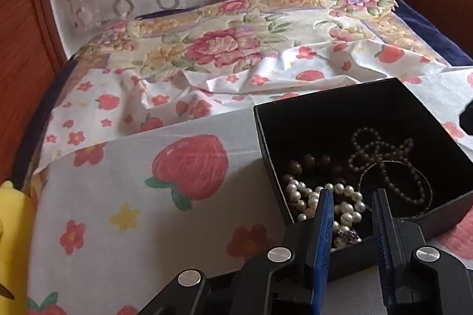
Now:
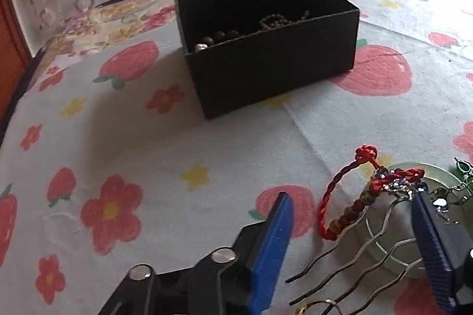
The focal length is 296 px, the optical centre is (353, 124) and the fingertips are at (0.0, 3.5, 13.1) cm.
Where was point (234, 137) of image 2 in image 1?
[345, 313]
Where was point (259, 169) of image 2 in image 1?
out of view
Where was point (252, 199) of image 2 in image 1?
out of view
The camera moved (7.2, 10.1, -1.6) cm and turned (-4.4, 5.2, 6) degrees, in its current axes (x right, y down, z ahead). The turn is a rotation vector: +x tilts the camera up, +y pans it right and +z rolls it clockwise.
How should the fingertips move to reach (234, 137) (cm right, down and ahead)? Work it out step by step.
In image 1: (345, 313)
Lens distortion: too large to triangulate
Estimated depth ~ 18.8 cm
Right of the camera ~ -8.0 cm
Down from the camera ~ 0.8 cm
From the fingertips = (right, down, depth) - fingertips = (-8.0, 0.8, 18.8) - (0.0, 3.5, 13.1) = (-8.0, -2.7, 5.7) cm
Would the fingertips close on that exact spot? no
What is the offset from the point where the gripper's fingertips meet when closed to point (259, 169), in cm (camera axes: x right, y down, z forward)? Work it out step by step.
In image 1: out of view, so can't triangulate
Estimated depth ~ 17.3 cm
Right of the camera ~ -5.8 cm
Down from the camera ~ 2.7 cm
From the fingertips = (right, down, depth) - fingertips = (-5.8, 2.7, 17.3) - (0.0, 3.5, 13.1) = (-5.8, -0.8, 4.2) cm
Would the fingertips close on that exact spot? no
